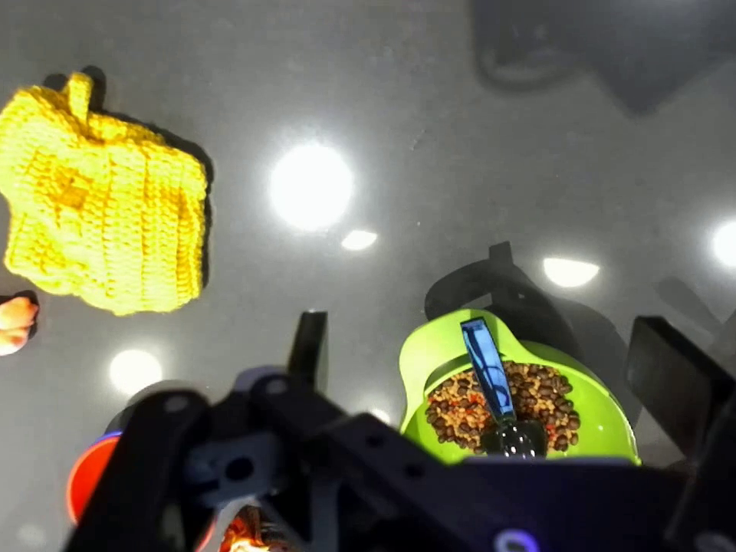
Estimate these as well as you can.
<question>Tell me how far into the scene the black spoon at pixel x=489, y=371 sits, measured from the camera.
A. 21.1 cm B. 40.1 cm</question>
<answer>B</answer>
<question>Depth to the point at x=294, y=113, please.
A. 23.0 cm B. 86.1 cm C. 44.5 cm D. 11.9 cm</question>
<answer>C</answer>
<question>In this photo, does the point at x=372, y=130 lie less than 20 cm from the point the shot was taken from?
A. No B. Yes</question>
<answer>A</answer>
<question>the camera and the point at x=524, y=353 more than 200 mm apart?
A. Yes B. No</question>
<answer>A</answer>
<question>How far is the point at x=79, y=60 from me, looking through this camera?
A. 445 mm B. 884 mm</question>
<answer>A</answer>
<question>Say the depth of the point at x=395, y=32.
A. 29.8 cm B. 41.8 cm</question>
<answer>B</answer>
